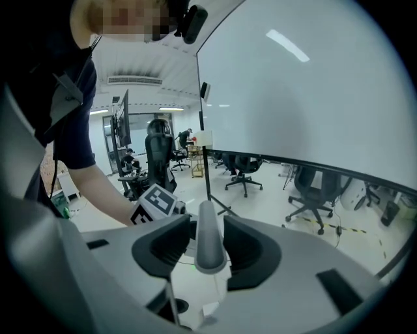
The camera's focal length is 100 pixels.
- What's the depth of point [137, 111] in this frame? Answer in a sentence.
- In this image, the depth of point [137, 111] is roughly 11.7 ft.
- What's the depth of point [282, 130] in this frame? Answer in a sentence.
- In this image, the depth of point [282, 130] is roughly 0.9 ft.
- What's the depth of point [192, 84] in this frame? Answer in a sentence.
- In this image, the depth of point [192, 84] is roughly 9.4 ft.
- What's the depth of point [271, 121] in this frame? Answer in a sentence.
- In this image, the depth of point [271, 121] is roughly 1.0 ft.
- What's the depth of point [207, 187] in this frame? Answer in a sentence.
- In this image, the depth of point [207, 187] is roughly 3.0 ft.
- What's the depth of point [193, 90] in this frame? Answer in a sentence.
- In this image, the depth of point [193, 90] is roughly 11.1 ft.
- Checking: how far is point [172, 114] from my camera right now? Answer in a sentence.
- From where the picture was taken, point [172, 114] is about 13.8 ft away.
